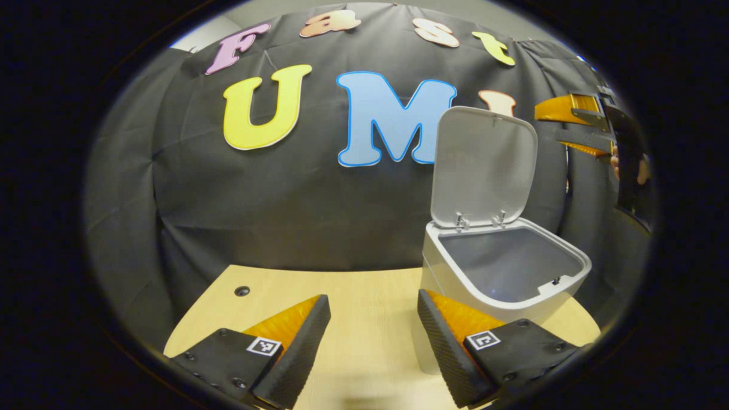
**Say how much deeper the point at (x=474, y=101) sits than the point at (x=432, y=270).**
23.2 cm

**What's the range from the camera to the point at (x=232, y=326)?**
33.4 cm

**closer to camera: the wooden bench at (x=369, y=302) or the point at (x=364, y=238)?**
the wooden bench at (x=369, y=302)

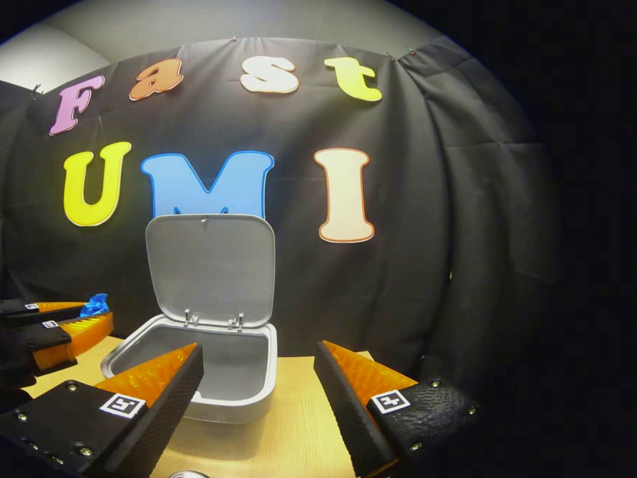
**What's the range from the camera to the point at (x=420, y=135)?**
82.6 cm

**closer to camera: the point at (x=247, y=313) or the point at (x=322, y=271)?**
the point at (x=247, y=313)

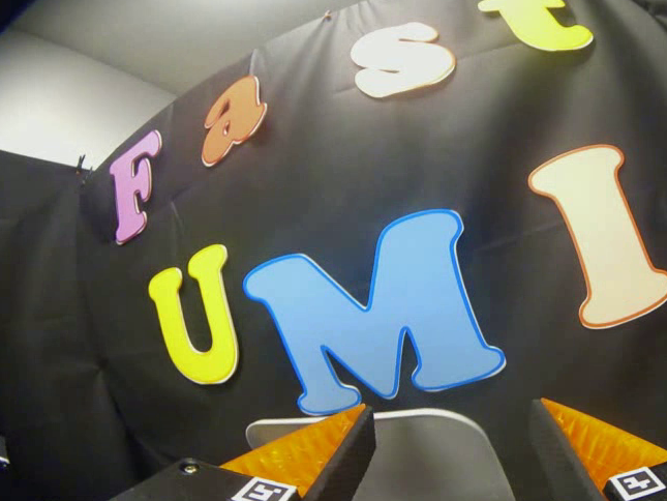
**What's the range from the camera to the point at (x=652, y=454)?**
5.0 cm

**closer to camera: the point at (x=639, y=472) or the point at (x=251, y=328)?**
the point at (x=639, y=472)

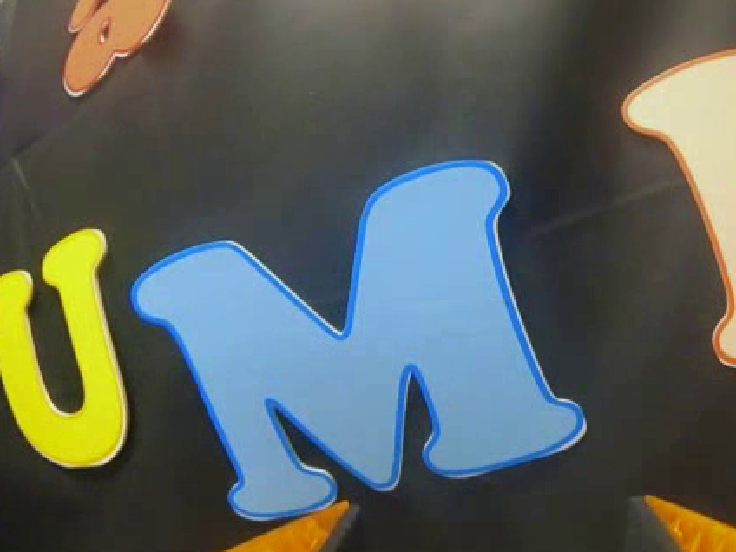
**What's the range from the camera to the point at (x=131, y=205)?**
64.4 cm

